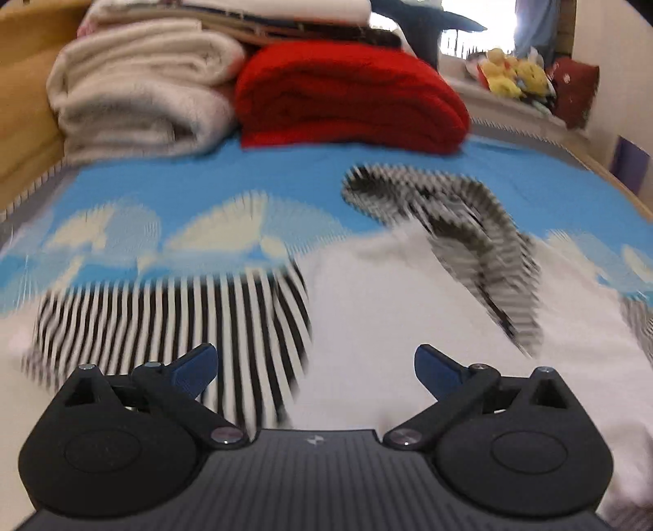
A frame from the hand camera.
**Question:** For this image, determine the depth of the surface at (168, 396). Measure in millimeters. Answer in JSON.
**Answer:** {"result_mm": 72}

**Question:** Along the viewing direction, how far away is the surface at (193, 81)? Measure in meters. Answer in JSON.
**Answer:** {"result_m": 0.581}

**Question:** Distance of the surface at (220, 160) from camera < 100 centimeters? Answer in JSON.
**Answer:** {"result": true}

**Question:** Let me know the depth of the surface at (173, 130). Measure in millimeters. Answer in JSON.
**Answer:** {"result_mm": 611}

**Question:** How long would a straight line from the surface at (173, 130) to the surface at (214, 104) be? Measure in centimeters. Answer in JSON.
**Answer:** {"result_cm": 11.6}

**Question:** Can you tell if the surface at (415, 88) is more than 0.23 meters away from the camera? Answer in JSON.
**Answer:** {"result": true}

